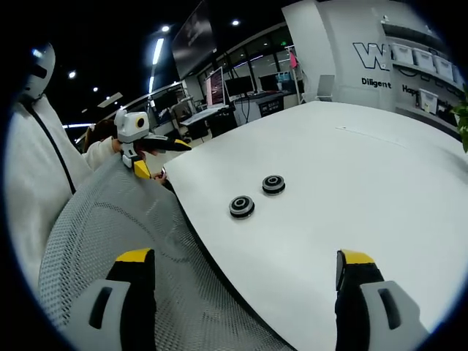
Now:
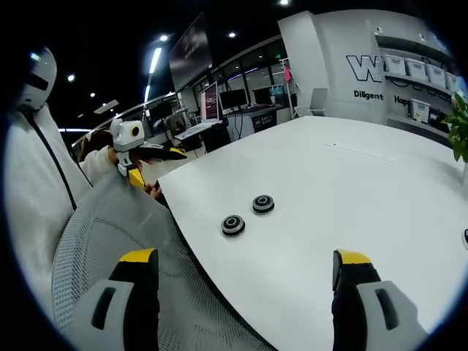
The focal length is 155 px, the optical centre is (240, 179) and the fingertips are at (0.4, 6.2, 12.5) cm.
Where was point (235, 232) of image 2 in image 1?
[244, 214]
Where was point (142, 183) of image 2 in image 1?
[147, 174]
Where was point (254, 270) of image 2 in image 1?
[264, 254]
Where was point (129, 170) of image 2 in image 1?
[134, 162]
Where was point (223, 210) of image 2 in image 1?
[231, 191]
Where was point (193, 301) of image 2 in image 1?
[200, 289]
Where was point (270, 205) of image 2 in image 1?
[281, 186]
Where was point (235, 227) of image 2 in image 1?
[243, 208]
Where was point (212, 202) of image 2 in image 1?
[219, 186]
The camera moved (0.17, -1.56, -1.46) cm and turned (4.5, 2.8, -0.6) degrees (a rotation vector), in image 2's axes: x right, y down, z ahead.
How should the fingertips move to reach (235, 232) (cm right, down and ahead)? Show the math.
Match in image 1: (244, 214)
Lens distortion: small
Corrected for the turn = (244, 214) rotated by (-4.5, -2.8, 0.6) degrees = (236, 227)
Shift in y = 227 − 232 = -5 px, too small to triangulate
Depth ≈ 26.4 cm
Right of the camera ≈ -0.9 cm
Down from the camera ≈ 9.4 cm
Offset = (right, down, depth) − fingertips = (-0.9, 9.4, 26.4) − (0.4, 6.2, 12.5) = (-1.3, 3.2, 13.9) cm
Would closing now pinch that exact spot? no
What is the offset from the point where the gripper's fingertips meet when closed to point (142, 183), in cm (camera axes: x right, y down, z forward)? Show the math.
Match in image 1: (147, 174)
Lens distortion: too large to triangulate
Depth ≈ 24.1 cm
Right of the camera ≈ -17.9 cm
Down from the camera ≈ 0.6 cm
Offset = (right, down, depth) − fingertips = (-17.9, 0.6, 24.1) − (0.4, 6.2, 12.5) = (-18.3, -5.6, 11.6) cm
Would closing now pinch that exact spot? no
